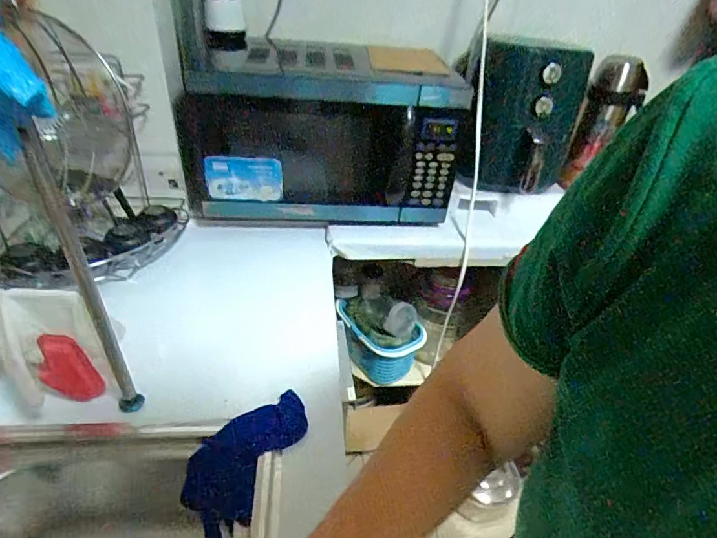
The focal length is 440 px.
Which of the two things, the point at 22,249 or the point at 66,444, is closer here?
the point at 66,444

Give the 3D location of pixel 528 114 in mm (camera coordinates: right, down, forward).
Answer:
(341, -310, 884)

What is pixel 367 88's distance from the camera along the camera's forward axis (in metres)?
0.75

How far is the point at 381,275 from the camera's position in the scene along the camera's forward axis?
3.946 feet

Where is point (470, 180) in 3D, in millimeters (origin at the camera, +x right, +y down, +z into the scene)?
(238, -187, 932)

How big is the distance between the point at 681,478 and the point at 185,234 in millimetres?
877

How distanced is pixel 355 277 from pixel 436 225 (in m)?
0.31

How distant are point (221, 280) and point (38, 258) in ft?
1.14

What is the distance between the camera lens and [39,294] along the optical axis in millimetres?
460

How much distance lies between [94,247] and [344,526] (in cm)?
62.4

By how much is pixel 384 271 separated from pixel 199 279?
484mm

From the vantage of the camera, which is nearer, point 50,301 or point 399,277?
point 50,301

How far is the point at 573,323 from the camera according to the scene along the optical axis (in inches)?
9.42

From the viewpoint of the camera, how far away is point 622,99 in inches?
39.63

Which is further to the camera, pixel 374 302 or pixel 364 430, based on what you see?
pixel 364 430

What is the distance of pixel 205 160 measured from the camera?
2.751 ft

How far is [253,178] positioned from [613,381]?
76.4 cm

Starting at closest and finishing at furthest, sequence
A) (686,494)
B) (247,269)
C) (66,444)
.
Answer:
1. (686,494)
2. (66,444)
3. (247,269)

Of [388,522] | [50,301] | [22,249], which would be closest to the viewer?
[388,522]

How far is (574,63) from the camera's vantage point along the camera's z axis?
85.7 centimetres

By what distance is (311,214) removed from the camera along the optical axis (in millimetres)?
931

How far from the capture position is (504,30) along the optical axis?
986mm

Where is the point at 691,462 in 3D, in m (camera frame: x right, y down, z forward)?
(0.143, 0.083, 0.189)
